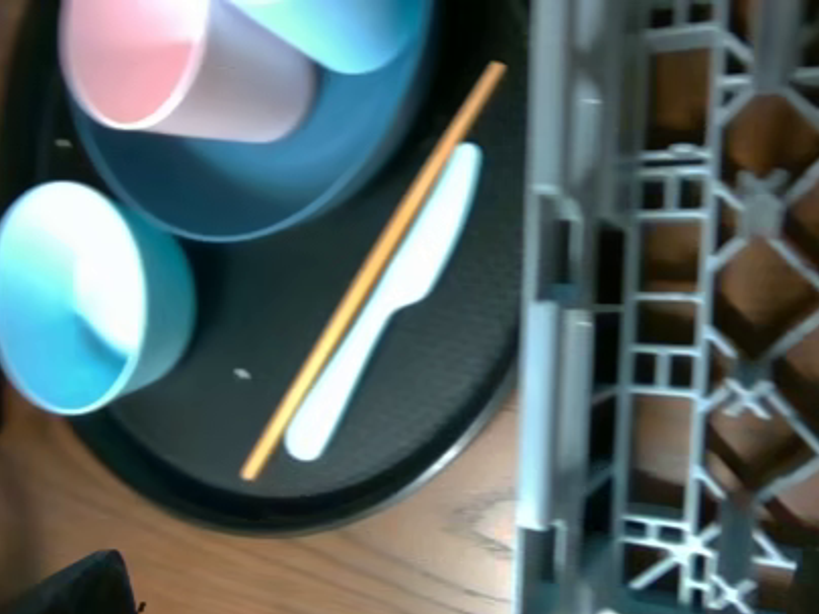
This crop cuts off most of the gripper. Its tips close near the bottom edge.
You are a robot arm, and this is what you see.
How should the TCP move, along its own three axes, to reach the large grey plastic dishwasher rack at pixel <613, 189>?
Right 5.2 centimeters / up 3.2 centimeters / forward 15.3 centimeters.
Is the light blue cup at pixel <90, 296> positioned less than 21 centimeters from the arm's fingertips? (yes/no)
No.
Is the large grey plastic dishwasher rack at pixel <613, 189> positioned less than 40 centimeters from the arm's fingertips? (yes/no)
Yes.
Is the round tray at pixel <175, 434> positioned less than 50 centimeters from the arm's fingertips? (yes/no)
Yes.
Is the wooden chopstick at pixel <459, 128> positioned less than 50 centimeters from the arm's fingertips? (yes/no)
Yes.
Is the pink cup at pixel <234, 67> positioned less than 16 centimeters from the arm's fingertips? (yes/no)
No.
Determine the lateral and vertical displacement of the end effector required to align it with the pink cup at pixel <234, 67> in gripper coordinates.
Left 8.8 centimeters / up 7.0 centimeters.
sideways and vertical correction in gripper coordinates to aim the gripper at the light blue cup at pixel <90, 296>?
Left 22.1 centimeters / down 5.6 centimeters.
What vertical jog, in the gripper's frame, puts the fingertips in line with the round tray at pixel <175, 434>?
Down 12.2 centimeters.
